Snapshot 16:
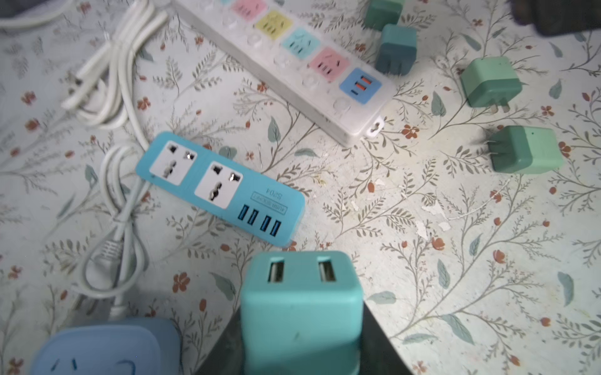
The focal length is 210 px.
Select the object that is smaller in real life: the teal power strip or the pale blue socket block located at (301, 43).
the pale blue socket block
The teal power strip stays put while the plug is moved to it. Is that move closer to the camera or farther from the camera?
farther
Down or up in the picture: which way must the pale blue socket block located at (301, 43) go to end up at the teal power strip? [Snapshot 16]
down
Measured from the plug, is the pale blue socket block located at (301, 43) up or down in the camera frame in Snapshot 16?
up
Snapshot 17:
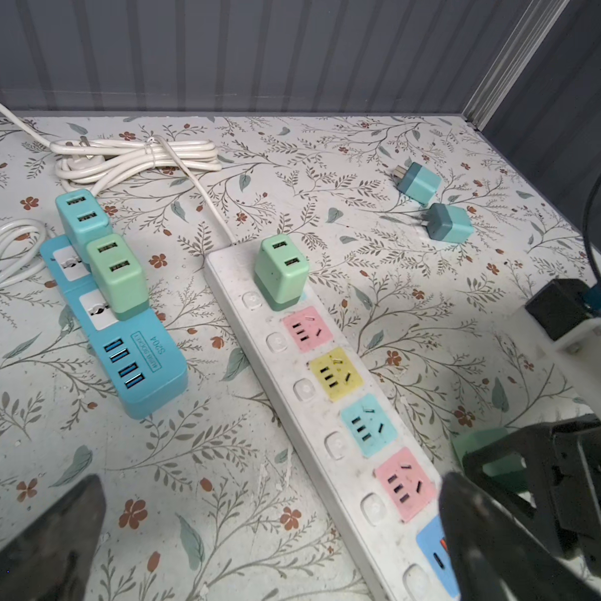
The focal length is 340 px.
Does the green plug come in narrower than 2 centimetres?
no
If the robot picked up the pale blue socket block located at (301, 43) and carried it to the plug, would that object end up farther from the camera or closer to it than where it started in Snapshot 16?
closer
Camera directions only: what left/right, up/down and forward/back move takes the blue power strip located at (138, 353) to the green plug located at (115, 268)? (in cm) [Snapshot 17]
left: 0.9 centimetres, up: 5.7 centimetres, back: 1.7 centimetres
